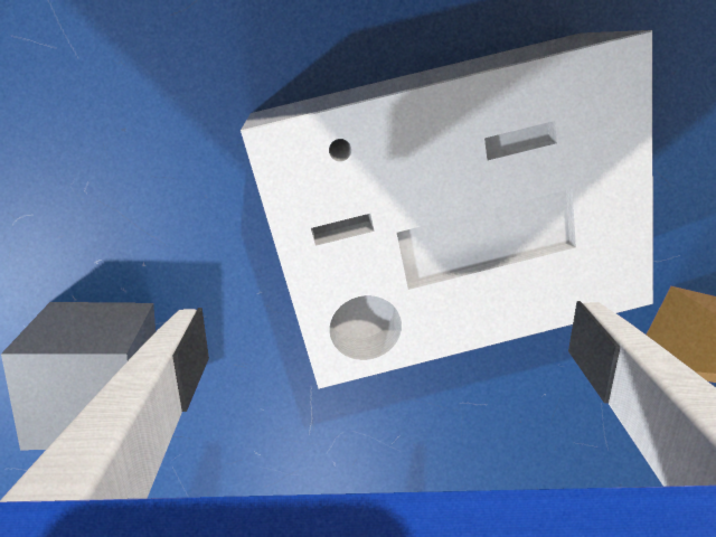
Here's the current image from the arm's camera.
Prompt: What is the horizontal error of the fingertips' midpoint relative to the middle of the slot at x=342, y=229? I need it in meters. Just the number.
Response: 0.008

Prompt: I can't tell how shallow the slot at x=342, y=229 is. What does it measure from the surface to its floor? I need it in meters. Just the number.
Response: 0.013

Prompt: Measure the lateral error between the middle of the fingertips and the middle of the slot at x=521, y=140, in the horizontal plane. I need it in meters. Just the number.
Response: 0.068

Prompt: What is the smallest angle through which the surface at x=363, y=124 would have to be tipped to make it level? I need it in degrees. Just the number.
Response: 0

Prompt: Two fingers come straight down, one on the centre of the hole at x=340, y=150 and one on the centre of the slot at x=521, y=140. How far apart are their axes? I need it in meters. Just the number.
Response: 0.065

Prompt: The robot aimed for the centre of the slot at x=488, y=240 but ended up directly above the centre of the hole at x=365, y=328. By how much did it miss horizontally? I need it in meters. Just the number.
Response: 0.058

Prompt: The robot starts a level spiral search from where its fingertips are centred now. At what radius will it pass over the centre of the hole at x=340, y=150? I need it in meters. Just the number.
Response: 0.034

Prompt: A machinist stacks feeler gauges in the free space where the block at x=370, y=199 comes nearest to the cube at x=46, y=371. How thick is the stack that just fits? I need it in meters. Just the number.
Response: 0.068

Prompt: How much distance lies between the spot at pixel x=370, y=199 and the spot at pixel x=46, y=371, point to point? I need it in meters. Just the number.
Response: 0.142

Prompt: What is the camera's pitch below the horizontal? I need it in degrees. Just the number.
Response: 67

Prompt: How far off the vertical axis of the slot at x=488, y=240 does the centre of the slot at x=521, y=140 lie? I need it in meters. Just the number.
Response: 0.038

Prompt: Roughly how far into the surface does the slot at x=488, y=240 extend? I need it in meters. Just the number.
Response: 0.005

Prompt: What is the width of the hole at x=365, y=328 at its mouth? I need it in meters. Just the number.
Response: 0.029

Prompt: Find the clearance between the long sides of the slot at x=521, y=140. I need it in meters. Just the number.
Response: 0.008

